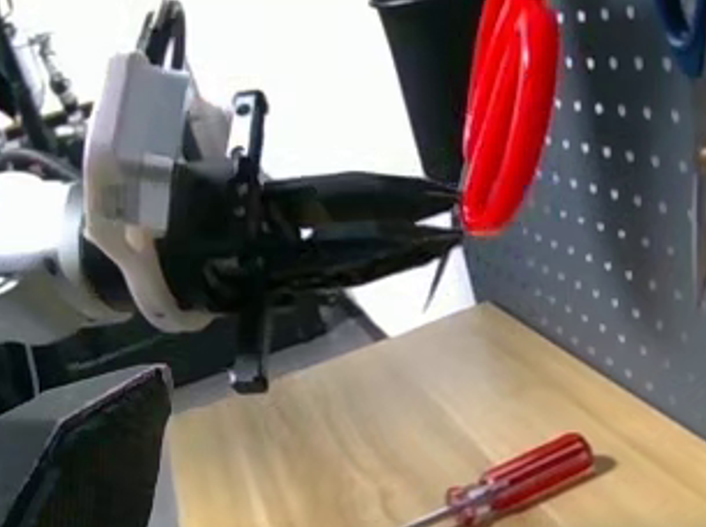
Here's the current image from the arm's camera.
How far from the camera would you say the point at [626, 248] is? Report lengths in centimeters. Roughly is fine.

50 centimeters.

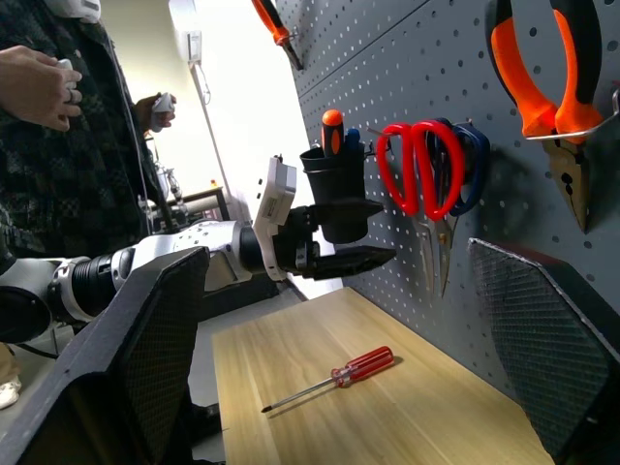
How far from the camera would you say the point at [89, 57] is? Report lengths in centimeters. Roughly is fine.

94 centimeters.

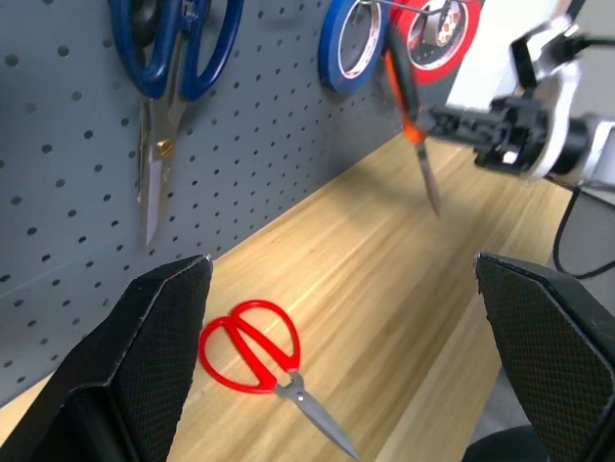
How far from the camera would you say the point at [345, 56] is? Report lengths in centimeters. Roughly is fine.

40 centimeters.

